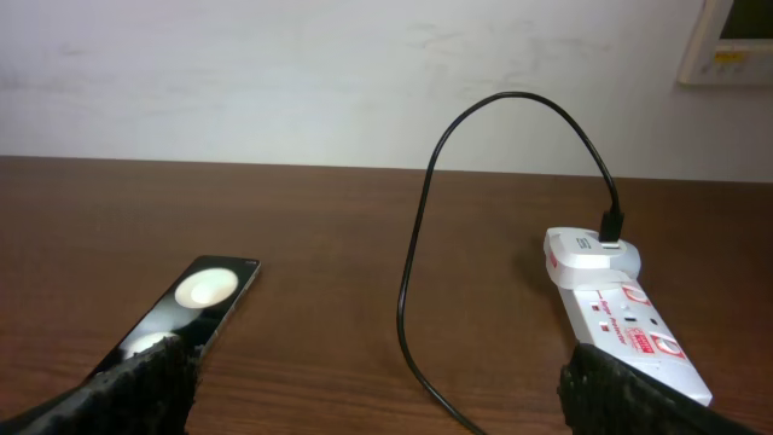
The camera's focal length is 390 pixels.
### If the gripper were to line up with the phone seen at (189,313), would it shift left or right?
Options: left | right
left

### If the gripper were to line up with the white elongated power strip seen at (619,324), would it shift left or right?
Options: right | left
right

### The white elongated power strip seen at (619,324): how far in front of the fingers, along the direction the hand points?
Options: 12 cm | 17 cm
17 cm

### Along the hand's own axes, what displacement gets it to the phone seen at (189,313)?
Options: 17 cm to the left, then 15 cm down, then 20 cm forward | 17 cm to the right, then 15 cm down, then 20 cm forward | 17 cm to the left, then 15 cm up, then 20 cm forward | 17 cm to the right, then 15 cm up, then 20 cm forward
17 cm to the left, then 15 cm down, then 20 cm forward

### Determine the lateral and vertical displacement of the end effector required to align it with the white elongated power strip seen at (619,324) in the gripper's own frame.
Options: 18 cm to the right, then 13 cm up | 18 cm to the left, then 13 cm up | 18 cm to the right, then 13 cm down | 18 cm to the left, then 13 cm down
18 cm to the right, then 13 cm down

